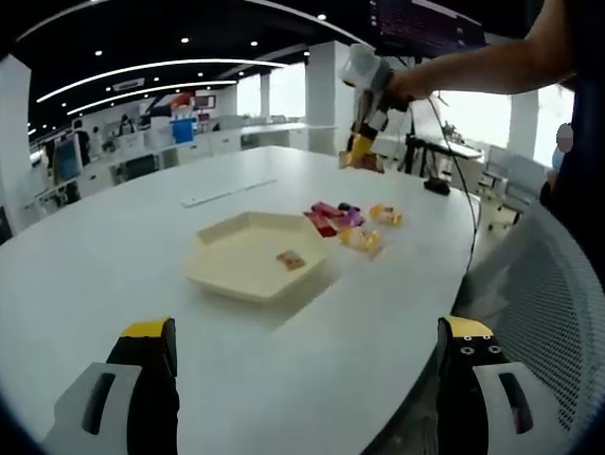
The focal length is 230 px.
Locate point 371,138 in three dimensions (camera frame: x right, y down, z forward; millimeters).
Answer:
(115, -149, 341)

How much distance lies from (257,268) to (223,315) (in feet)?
0.30

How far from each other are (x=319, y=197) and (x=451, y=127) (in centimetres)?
306.9

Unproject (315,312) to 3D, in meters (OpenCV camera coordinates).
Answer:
(0.015, 0.100, 0.250)

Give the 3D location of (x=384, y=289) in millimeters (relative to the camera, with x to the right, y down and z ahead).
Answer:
(110, 83, 280)

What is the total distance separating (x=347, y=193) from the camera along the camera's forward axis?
59.6 centimetres

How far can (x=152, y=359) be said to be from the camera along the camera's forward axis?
0.06 m

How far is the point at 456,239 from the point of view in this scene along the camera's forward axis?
0.39 m

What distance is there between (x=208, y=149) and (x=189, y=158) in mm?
254

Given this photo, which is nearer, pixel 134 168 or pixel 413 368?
pixel 413 368

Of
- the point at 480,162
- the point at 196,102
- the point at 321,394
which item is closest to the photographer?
the point at 321,394

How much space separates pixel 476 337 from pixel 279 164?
2.923ft

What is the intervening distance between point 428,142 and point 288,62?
216.06 inches

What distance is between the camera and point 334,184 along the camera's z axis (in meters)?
0.67

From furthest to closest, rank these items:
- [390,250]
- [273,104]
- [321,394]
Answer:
[273,104]
[390,250]
[321,394]

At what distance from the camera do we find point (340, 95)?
12.793 ft

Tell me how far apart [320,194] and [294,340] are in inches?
17.05

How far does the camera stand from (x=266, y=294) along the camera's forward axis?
232mm

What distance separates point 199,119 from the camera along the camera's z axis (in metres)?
4.47

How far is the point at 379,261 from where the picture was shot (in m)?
0.33

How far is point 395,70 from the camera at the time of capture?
0.948ft

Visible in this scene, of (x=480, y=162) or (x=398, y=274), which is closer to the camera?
(x=398, y=274)

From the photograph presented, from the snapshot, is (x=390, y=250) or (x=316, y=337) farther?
(x=390, y=250)
